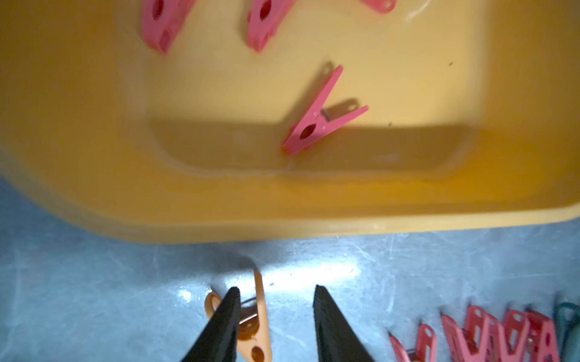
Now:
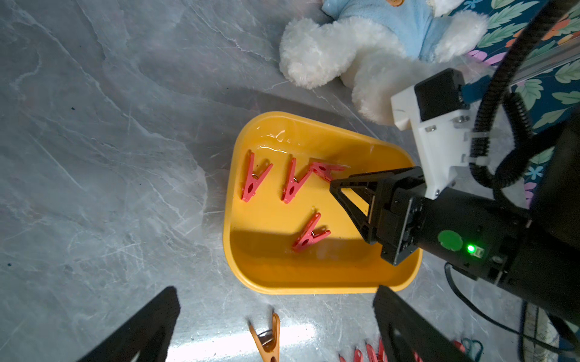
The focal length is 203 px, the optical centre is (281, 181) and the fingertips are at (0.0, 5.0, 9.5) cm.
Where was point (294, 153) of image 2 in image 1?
out of view
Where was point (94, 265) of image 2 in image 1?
out of view
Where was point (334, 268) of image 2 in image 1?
[378, 183]
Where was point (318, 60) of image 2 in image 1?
out of view
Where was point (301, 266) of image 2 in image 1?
[302, 184]
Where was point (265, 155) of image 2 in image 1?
out of view
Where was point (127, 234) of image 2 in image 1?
out of view
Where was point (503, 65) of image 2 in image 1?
out of view
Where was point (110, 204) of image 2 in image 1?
out of view
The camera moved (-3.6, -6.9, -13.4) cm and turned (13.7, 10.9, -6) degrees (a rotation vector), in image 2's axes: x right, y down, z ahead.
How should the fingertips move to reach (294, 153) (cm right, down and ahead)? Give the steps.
In image 1: out of view, so can't triangulate
Depth by eye ≈ 27.1 cm
Right of the camera ≈ 1.8 cm
Down from the camera ≈ -3.6 cm
From the fingertips = (right, down, depth) - fingertips = (1.8, -3.6, 27.1) - (0.0, 5.0, 9.5) = (1.8, -8.6, 17.6) cm
If I closed now, would that point be between the fingertips? no
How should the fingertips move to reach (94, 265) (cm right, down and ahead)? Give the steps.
In image 1: out of view, so can't triangulate
Depth by eye ≈ 19.1 cm
Right of the camera ≈ -17.6 cm
Down from the camera ≈ 7.4 cm
From the fingertips = (right, down, depth) - fingertips = (-17.6, 7.4, 19.1) - (0.0, 5.0, 9.5) = (-17.6, 2.4, 9.6) cm
If I closed now, would that point be between the fingertips? no
